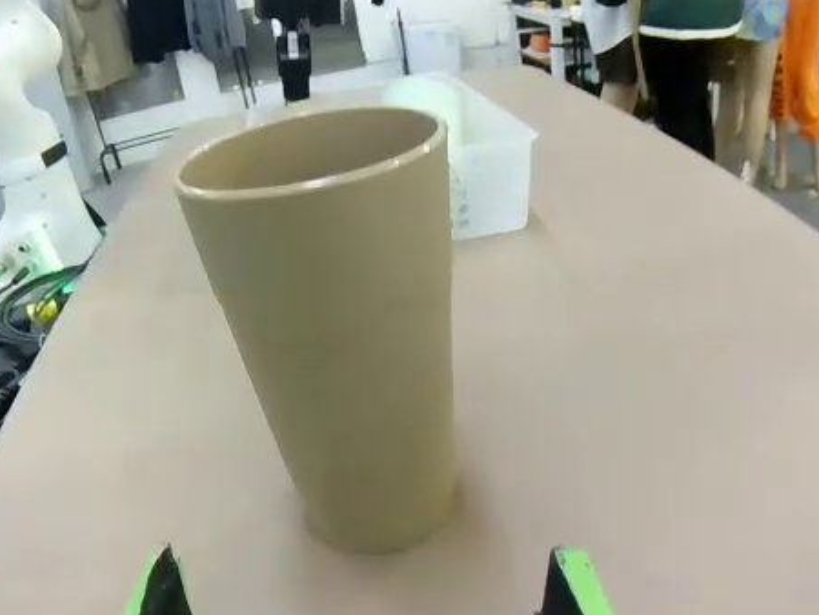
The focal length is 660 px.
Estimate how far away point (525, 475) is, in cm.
28.1
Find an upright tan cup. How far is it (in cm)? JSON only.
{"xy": [328, 308], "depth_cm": 18.4}
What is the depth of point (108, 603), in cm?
25.7
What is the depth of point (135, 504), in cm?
30.4
